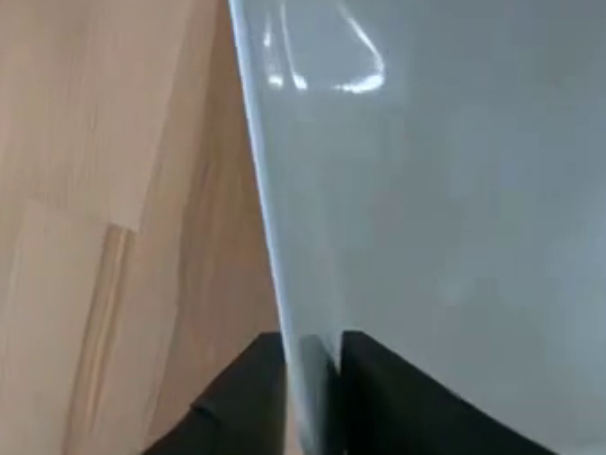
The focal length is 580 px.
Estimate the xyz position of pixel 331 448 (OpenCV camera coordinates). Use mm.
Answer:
(4, 35, 90)

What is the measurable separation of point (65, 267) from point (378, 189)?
0.113 meters

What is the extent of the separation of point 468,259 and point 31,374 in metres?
0.161

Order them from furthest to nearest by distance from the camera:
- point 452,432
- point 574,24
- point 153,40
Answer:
1. point 153,40
2. point 574,24
3. point 452,432

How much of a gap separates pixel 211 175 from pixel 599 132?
0.113 metres

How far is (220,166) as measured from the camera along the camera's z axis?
7.43 inches

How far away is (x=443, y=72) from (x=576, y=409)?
0.340 ft

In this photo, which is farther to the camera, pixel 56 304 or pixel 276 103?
pixel 56 304

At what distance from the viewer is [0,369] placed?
21.1cm

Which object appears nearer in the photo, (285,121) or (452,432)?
(452,432)

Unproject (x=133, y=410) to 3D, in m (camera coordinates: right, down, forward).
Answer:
(-0.062, 0.067, 0.206)

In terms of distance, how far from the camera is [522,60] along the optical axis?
163 millimetres

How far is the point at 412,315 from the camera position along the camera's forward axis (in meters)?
0.172

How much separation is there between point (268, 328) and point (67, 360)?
78mm

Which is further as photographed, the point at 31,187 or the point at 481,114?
the point at 31,187

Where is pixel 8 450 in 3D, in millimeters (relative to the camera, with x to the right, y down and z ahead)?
(-116, 88, 216)

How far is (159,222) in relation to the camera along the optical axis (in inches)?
7.64

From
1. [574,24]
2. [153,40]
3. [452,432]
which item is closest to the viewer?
[452,432]

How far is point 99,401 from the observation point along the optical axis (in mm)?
207

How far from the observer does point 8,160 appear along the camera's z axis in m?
0.197

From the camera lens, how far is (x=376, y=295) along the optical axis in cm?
17.2

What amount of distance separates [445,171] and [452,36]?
37mm

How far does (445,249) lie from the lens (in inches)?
6.70
